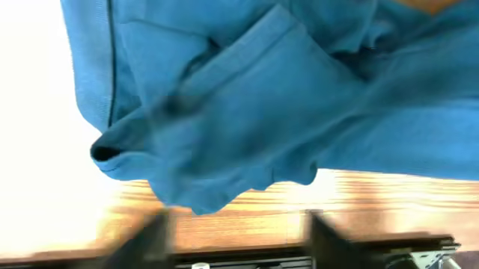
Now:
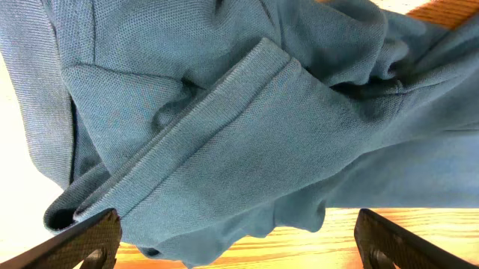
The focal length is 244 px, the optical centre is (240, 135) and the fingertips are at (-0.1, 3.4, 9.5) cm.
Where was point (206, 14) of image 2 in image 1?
out of view
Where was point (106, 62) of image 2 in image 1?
[155, 19]
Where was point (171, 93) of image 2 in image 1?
[199, 47]
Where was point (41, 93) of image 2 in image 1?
[90, 48]
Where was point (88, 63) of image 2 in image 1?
[141, 19]
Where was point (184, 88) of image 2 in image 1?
[209, 46]
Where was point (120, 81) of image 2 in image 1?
[163, 35]
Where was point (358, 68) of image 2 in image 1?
[351, 39]
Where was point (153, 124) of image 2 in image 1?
[183, 72]
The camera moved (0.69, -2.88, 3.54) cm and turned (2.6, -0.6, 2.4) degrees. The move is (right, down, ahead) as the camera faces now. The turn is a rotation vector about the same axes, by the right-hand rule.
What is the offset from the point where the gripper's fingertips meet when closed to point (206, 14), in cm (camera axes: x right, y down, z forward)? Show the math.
In image 1: out of view, so can't triangulate
Estimated depth ≈ 13.5 cm
Right of the camera = (x - centre x) · depth / focal length = (206 - 240) · 13.5 / 244 = -1.9 cm
Down from the camera = (y - centre y) · depth / focal length = (14 - 135) · 13.5 / 244 = -6.7 cm
Offset = (right, down, depth) - fingertips = (-1.9, -6.7, 13.5) - (-0.1, 3.4, 9.5) = (-1.8, -10.1, 4.0) cm
Would closing now pinch that exact spot? no
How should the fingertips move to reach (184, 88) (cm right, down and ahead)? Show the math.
In image 1: (209, 46)
Lens distortion: small
Corrected for the turn = (209, 46) rotated by (-2.6, 0.6, -2.4) degrees = (209, 60)
Shift in y = 60 - 88 = -28 px
Pixels from centre = 60 - 135 = -75 px
Depth = (focal length · move down - pixels from centre · move ahead) / shift = (244 · (-2.88) - (-75) · 3.54) / (-28) = (-702.72 - (-265.5)) / (-28) = -437.22 / (-28) = 15.6 cm
Right of the camera = (x - centre x) · depth / focal length = (184 - 240) · 15.6 / 244 = -3.6 cm
Down from the camera = (y - centre y) · depth / focal length = (88 - 135) · 15.6 / 244 = -3.0 cm
Offset = (right, down, depth) - fingertips = (-3.6, -3.0, 15.6) - (-0.1, 3.4, 9.5) = (-3.5, -6.4, 6.1) cm
Would closing now pinch that exact spot? no
